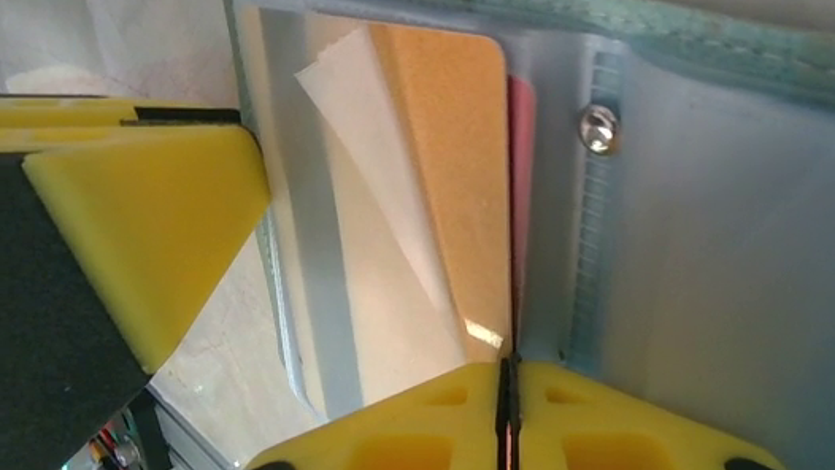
Move the end effector until it points at the red credit card at <523, 189> — how far in each direction, sideways and vertical? Round it. Don't use digits. zero centimetres right, three centimetres up
The orange-tan credit card at <451, 157> is the target. How far do I shift sideways and vertically to align? Round it. Don't use digits. one centimetre left, three centimetres up
what move, relative to the hand itself, reaches the snap stud
Round it. Don't use digits. one centimetre right, four centimetres up, zero centimetres forward
How far past the fingertips, in the pointing direction, is the orange-tan credit card at <451, 157>? Round it. Don't use digits. one centimetre
